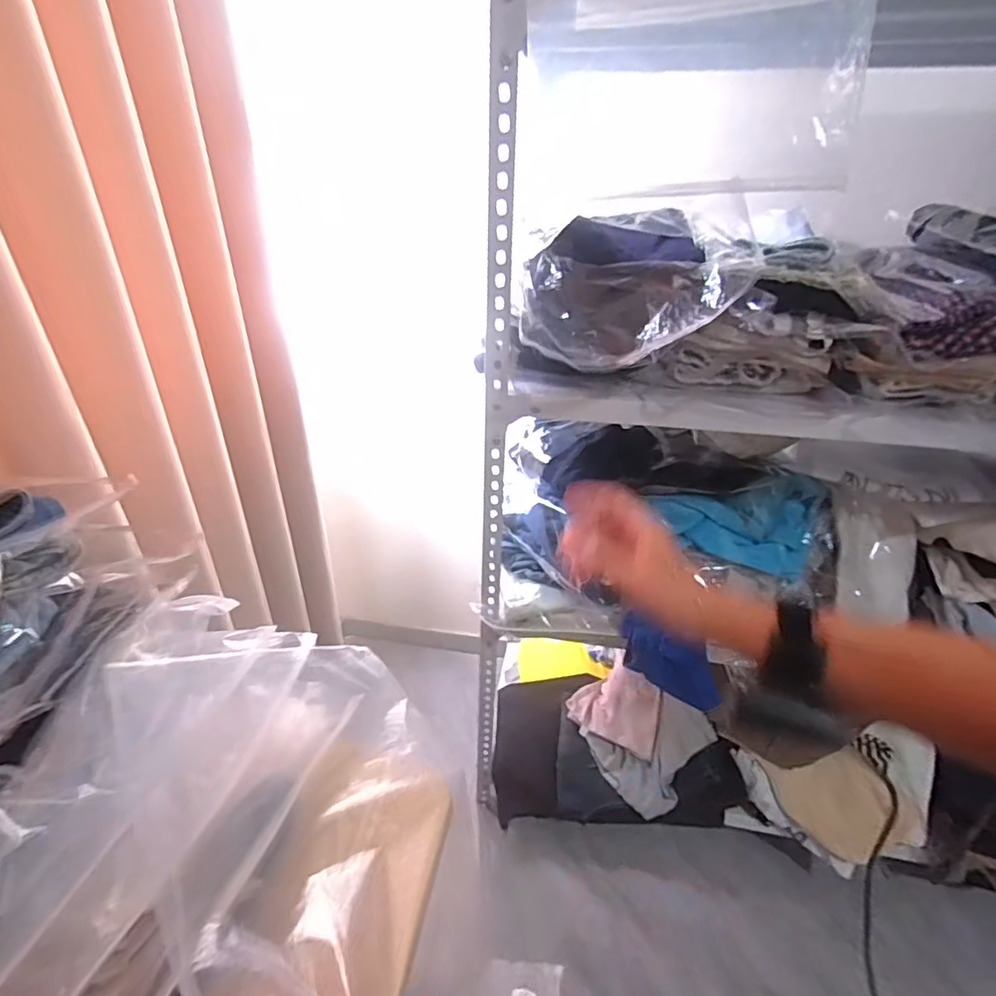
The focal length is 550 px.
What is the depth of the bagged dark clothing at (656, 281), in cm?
66.3
